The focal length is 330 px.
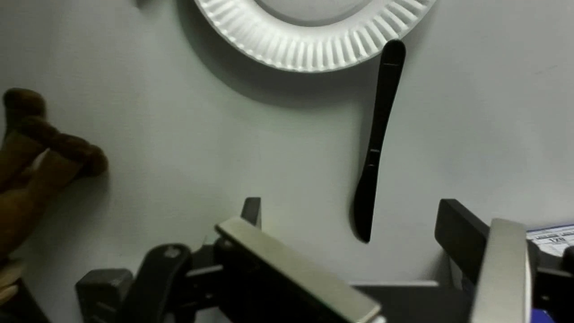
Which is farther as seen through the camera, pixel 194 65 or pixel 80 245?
pixel 80 245

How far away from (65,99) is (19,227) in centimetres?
13.1

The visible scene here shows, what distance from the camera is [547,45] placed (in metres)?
0.26

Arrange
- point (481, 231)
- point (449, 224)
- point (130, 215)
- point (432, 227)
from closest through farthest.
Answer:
1. point (481, 231)
2. point (449, 224)
3. point (432, 227)
4. point (130, 215)

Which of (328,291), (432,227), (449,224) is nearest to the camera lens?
(328,291)

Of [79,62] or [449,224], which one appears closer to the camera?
[449,224]

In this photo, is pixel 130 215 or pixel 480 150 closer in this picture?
pixel 480 150

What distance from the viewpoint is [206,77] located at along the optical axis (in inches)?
12.09

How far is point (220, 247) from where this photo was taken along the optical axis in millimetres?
111

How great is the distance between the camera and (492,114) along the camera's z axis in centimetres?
28.1

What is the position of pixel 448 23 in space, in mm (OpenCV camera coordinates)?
(130, -114, 268)

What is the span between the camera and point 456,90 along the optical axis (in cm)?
28.0

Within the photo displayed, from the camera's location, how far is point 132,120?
329 mm

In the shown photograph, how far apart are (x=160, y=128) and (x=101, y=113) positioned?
6.3 cm

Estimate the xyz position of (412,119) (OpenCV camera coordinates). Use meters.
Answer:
(0.110, -0.039, 0.291)

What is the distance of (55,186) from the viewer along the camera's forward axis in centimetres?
29.1

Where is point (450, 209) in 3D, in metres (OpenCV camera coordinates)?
(0.074, 0.021, 0.150)

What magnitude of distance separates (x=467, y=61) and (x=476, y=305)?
0.25 m

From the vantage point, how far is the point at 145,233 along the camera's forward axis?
0.36m

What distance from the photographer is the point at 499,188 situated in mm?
295

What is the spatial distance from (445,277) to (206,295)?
0.950 feet

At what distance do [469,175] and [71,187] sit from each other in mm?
403

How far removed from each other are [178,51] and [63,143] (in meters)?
0.13
